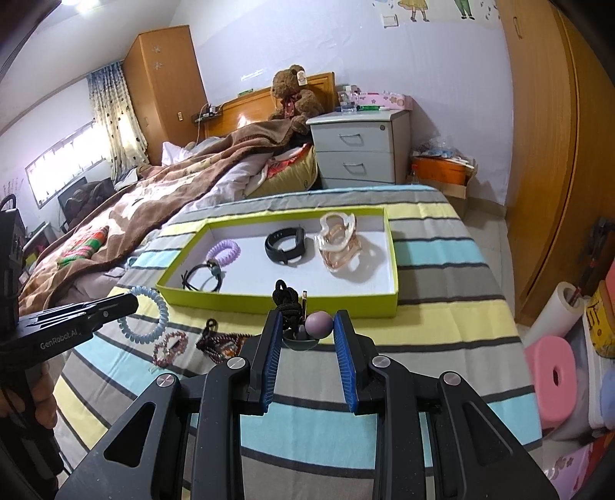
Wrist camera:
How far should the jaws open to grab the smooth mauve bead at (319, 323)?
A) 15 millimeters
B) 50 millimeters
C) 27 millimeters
A) 15 millimeters

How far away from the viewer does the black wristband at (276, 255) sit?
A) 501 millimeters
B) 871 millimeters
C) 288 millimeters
C) 288 millimeters

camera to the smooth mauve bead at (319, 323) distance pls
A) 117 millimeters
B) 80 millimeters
A) 117 millimeters

